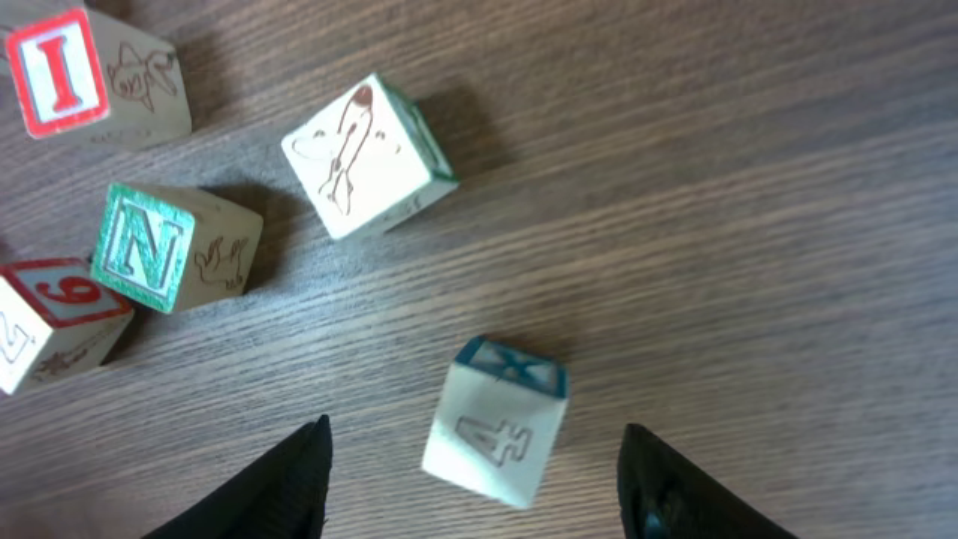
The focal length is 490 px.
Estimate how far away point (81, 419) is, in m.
0.181
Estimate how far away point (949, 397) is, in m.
0.123
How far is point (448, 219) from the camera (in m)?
0.145
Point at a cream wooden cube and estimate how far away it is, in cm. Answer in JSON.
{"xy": [65, 316], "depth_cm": 14.9}
